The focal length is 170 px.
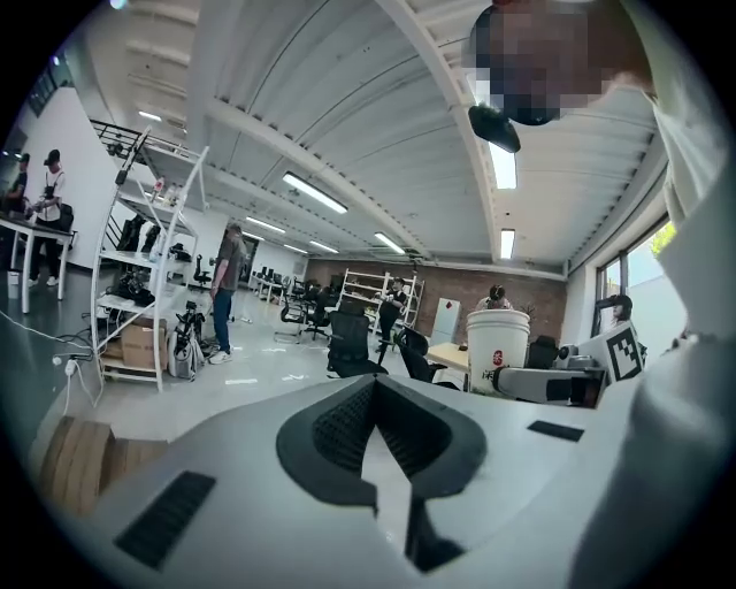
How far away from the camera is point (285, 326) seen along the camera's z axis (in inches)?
123.22

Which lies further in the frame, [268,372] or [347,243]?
[347,243]

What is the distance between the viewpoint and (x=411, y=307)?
4350 mm

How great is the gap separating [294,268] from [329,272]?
105.9 cm

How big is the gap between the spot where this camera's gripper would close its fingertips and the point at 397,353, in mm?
3495

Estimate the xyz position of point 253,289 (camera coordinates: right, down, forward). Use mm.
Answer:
(-3378, -175, 4607)

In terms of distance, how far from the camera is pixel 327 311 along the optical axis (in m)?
2.797

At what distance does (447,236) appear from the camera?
3.074m

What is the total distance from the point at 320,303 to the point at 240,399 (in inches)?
75.96

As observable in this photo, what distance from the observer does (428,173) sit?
1724mm

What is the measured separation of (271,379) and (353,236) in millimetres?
3435

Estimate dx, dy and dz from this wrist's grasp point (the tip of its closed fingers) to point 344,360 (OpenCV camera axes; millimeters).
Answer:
(-242, 596, 1546)

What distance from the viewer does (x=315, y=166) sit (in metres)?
1.772

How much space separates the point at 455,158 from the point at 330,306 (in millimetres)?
2716

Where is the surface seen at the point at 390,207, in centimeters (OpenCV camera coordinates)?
(36.1, -142.1, 263.3)

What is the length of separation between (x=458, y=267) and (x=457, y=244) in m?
0.743

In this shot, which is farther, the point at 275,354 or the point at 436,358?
the point at 275,354

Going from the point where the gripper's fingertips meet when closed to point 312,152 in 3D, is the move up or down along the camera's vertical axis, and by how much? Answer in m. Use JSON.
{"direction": "up", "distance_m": 1.770}

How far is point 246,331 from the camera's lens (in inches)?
92.74

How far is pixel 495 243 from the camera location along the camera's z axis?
7.749ft

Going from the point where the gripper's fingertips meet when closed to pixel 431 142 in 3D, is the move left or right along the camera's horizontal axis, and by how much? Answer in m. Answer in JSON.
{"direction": "right", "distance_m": 0.604}

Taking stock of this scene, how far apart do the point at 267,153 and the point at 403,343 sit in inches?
107.34

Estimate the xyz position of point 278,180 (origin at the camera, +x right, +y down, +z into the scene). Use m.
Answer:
(-1.407, -1.822, 2.281)

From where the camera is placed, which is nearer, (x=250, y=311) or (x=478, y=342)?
(x=478, y=342)

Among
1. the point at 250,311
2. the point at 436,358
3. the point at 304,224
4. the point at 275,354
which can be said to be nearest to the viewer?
the point at 436,358

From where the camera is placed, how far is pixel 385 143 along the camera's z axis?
4.727ft

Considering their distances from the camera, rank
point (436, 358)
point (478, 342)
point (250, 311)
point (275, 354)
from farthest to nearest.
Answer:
point (250, 311) → point (275, 354) → point (436, 358) → point (478, 342)
